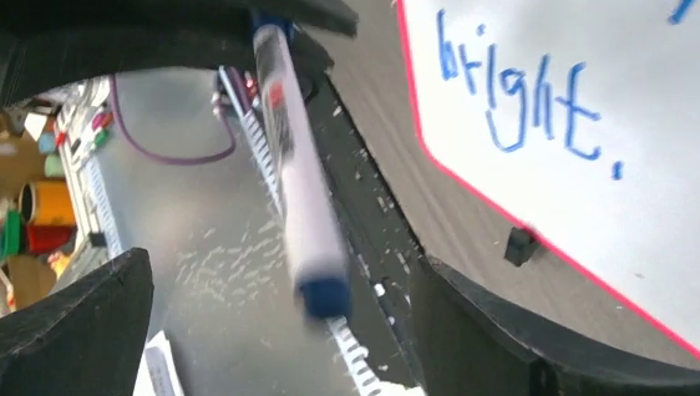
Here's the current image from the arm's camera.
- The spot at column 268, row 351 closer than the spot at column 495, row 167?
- no
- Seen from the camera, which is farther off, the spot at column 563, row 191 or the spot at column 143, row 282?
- the spot at column 563, row 191
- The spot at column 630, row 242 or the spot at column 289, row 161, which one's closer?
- the spot at column 289, row 161
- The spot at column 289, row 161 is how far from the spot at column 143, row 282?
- about 5.5 cm
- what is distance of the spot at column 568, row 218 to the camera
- about 34.3 cm
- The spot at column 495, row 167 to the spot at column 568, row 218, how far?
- about 5.7 cm
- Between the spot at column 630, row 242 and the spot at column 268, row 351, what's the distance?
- about 39.8 cm
